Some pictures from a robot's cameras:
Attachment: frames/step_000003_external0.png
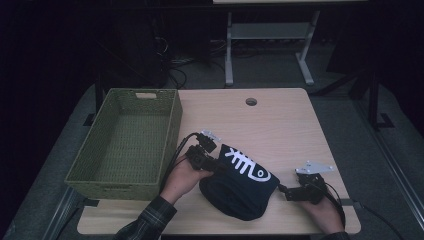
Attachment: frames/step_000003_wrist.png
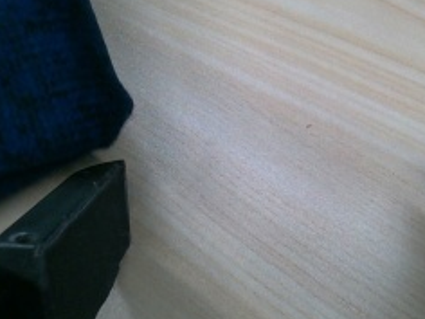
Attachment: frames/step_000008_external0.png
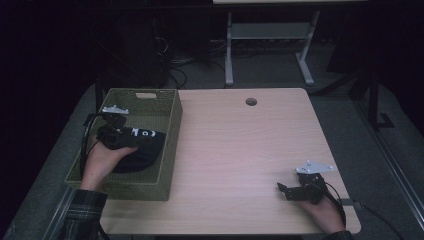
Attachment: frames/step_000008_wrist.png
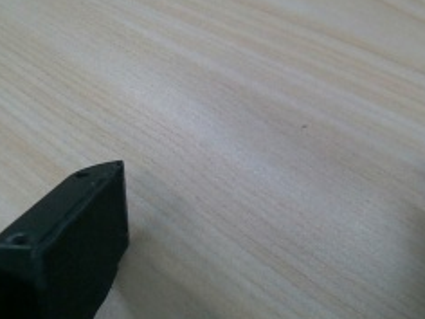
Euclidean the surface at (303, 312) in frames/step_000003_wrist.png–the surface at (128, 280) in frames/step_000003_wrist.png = 4.4 cm.
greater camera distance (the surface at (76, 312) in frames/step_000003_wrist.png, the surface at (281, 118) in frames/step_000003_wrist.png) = The surface at (281, 118) in frames/step_000003_wrist.png.
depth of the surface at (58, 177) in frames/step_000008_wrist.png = 11.5 cm.
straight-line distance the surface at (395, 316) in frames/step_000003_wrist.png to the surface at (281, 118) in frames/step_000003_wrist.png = 6.2 cm.
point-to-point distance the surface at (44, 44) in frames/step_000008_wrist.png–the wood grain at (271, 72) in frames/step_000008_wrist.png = 7.9 cm.
